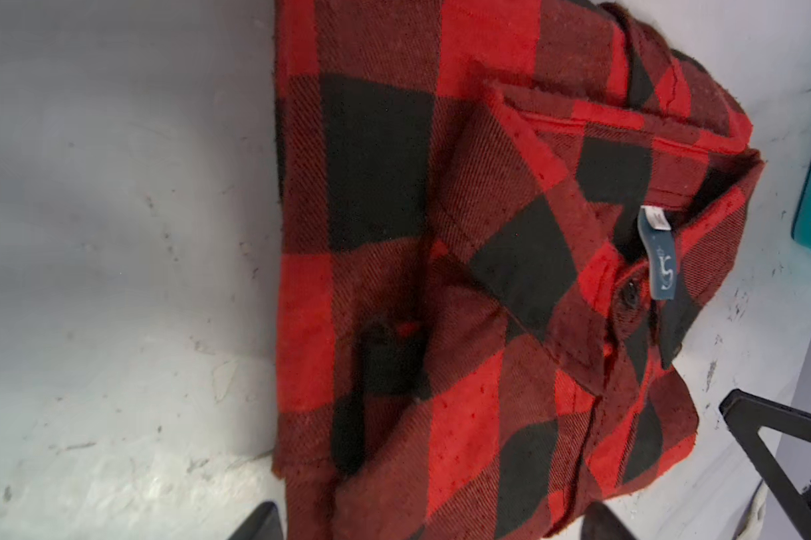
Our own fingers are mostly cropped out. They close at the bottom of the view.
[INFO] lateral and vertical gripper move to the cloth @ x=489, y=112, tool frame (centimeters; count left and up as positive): (-1.6, 6.9)
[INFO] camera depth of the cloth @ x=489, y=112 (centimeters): 13.2
